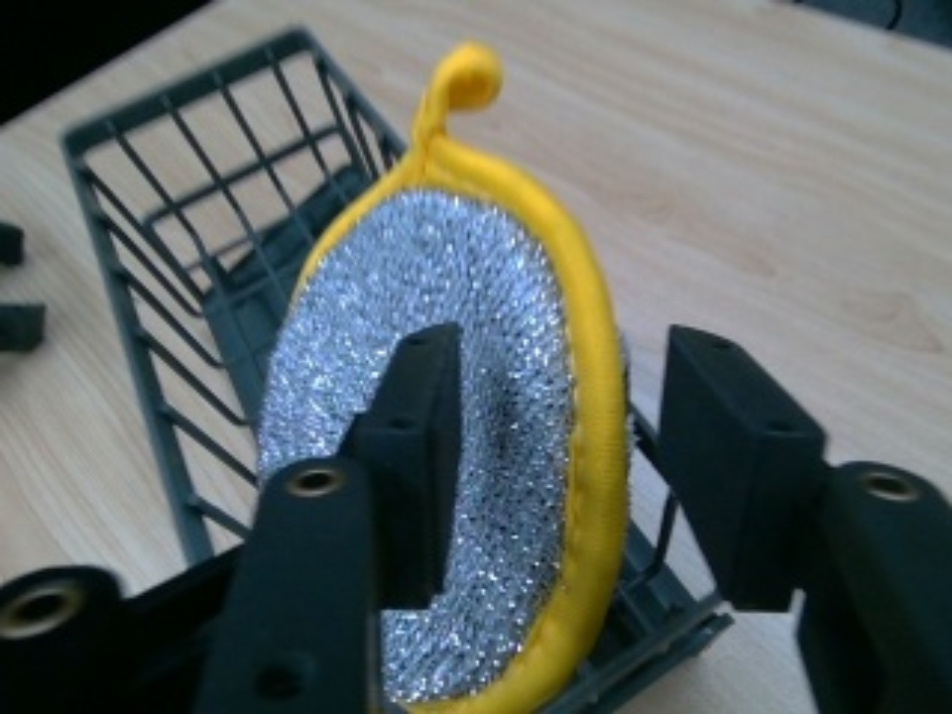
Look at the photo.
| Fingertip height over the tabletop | 12 cm |
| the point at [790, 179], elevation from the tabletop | 0 cm |
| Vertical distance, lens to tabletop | 22 cm |
